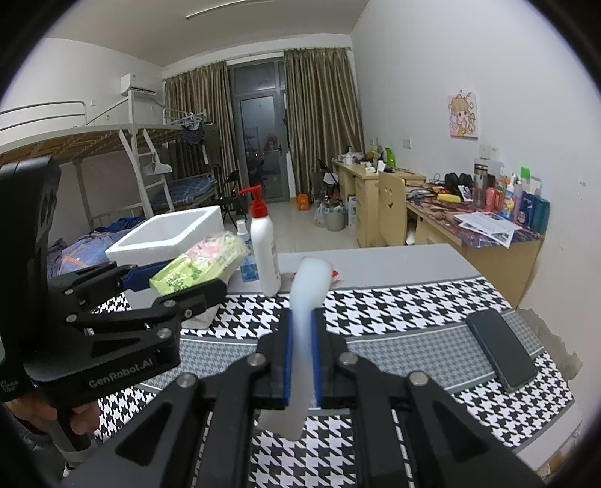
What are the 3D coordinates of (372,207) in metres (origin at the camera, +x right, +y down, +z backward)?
(0.582, -0.396, -1.792)

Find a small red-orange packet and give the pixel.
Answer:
(335, 273)

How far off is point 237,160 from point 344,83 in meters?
2.274

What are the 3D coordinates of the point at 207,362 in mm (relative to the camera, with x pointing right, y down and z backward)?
(-137, 156, -292)

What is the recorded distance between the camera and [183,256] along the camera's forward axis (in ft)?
0.570

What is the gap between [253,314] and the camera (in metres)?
0.385

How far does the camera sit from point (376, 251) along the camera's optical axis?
0.554 m

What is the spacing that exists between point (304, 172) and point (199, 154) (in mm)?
1861

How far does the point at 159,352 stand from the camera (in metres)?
0.082

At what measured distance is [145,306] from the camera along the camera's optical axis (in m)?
0.336

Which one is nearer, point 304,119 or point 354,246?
point 354,246

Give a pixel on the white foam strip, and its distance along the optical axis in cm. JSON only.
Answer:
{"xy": [306, 312], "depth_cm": 12.0}

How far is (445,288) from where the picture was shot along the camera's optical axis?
1.286 ft

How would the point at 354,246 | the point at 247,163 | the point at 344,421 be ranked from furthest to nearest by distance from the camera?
the point at 247,163 → the point at 354,246 → the point at 344,421

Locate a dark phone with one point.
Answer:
[502, 349]

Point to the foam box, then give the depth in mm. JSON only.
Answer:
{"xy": [169, 240], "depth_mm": 287}

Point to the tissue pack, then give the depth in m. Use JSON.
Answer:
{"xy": [203, 259], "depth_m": 0.166}

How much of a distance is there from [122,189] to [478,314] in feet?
11.597

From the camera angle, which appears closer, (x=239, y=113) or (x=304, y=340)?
(x=304, y=340)

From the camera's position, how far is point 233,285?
47.1 cm

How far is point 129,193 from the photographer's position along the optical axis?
8.158 ft

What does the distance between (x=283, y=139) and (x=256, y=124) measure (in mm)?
552

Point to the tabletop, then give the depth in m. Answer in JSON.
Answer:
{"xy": [413, 300], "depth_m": 0.375}
